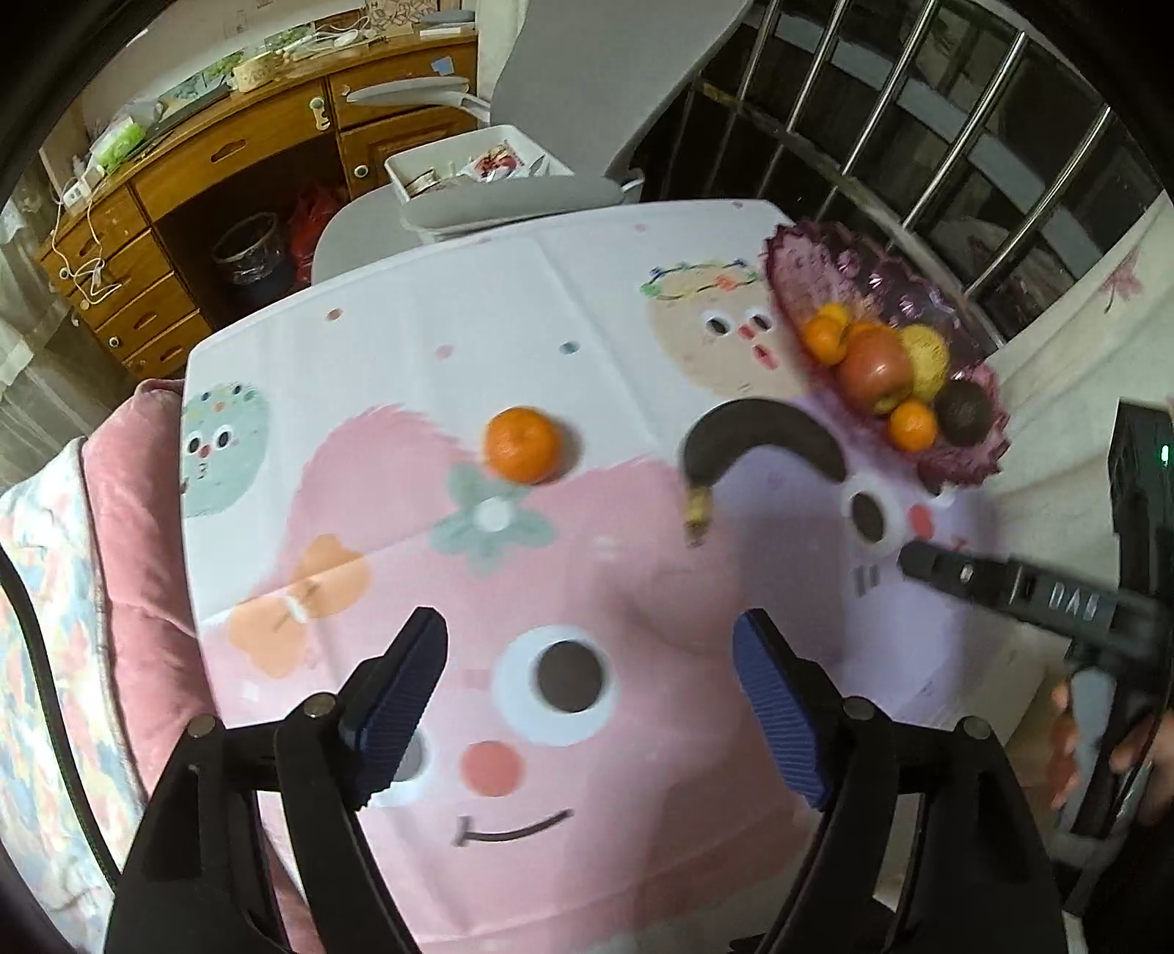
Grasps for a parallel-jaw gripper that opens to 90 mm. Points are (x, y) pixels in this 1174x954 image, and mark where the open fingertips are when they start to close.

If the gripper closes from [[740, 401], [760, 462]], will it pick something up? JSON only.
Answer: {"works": true}

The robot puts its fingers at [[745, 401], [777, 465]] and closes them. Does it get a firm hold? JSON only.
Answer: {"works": true}

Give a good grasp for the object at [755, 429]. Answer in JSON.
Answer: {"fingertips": [[748, 390], [787, 481]]}

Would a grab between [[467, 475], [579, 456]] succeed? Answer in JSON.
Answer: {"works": true}

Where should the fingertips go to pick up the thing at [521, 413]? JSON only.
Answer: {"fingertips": [[468, 459], [575, 454]]}

